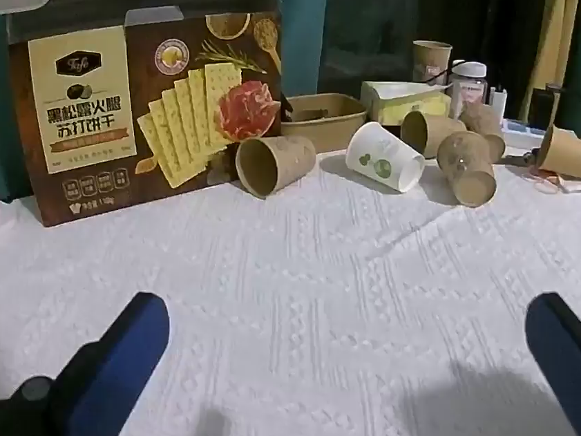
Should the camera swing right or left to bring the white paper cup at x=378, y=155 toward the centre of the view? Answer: right
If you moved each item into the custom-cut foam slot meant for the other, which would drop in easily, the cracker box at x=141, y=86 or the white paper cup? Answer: the white paper cup
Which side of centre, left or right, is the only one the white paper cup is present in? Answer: right
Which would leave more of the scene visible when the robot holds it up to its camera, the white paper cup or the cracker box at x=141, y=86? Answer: the white paper cup
